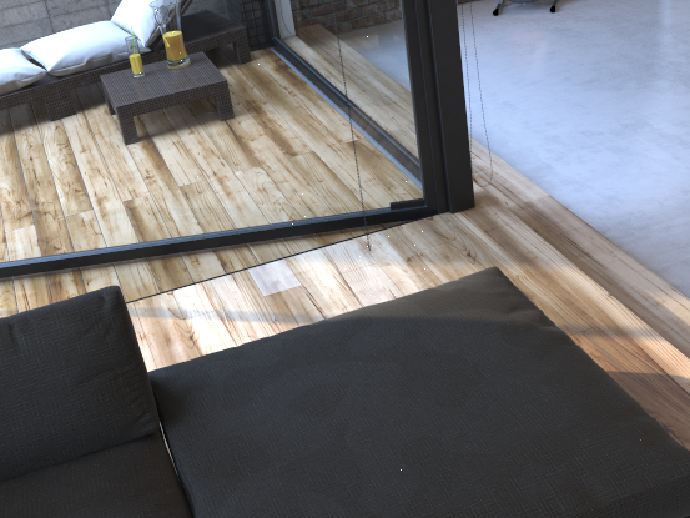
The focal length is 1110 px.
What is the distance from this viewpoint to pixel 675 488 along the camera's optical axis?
7.31 feet

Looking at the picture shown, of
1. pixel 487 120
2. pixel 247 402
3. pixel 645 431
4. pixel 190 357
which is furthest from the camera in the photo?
pixel 487 120

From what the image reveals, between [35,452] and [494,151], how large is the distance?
310 cm

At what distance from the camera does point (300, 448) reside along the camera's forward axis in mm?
2434

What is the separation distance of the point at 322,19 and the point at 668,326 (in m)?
1.55

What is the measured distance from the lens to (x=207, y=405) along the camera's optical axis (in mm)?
2641

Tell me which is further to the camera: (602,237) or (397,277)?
(602,237)

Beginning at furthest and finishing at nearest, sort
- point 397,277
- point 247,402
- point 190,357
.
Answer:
point 397,277
point 190,357
point 247,402

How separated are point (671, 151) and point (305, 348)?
2651mm

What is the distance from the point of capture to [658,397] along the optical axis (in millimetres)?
3011

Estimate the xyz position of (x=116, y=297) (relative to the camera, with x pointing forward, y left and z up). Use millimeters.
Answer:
(2512, 517, -88)

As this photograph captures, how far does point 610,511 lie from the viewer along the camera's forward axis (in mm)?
2197

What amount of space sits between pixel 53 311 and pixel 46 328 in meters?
0.04

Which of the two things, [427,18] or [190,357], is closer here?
[190,357]

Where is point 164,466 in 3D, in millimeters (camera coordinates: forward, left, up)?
(2502, 408, -467)

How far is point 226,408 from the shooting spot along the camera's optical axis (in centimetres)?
261

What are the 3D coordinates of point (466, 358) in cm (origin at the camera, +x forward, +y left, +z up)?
(263, -29, -24)

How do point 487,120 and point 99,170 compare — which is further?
point 487,120

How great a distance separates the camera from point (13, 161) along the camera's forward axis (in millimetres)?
4031

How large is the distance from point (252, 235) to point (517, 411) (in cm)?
195

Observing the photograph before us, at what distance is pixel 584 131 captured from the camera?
5.15m

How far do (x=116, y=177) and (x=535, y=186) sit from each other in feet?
5.46

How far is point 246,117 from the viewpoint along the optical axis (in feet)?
13.1
